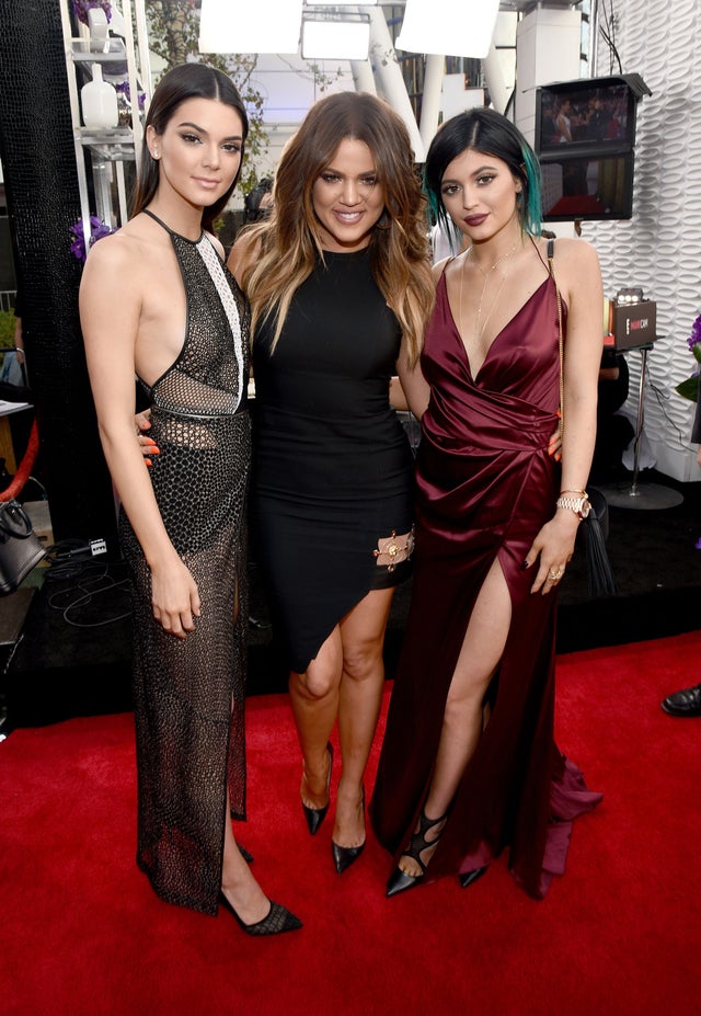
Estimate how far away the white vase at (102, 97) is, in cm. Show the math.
Edge pixels: (95, 63), (101, 130)
Actual span ≈ 27.5 cm
Span in pixels = √((101 - 95)² + (130 - 63)²) = 67 px
Focal length ≈ 810 px
Depth = focal length · actual span / span in pixels = 810 · 27.5 / 67 = 332.5 cm
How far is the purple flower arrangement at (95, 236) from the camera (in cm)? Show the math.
Edge pixels: (70, 252), (102, 220)
Actual span ≈ 19.3 cm
Span in pixels = √((102 - 70)² + (252 - 220)²) = 45 px
Depth = focal length · actual span / span in pixels = 810 · 19.3 / 45 = 347.4 cm
